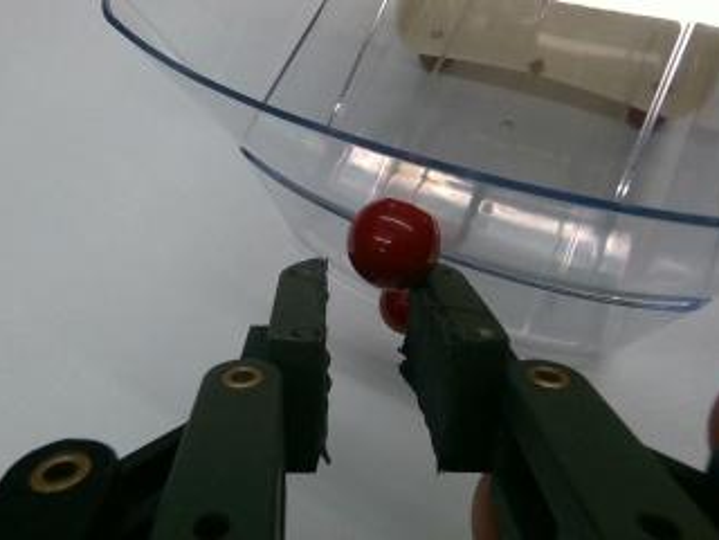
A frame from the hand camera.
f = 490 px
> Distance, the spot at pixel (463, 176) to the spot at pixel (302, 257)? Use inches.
2.9 in
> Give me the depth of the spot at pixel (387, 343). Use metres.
0.171 m
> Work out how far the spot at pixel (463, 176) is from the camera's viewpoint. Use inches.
7.9 in
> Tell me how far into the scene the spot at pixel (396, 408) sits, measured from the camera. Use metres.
0.159 m
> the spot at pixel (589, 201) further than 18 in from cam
no
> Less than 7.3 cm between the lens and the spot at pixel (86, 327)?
no
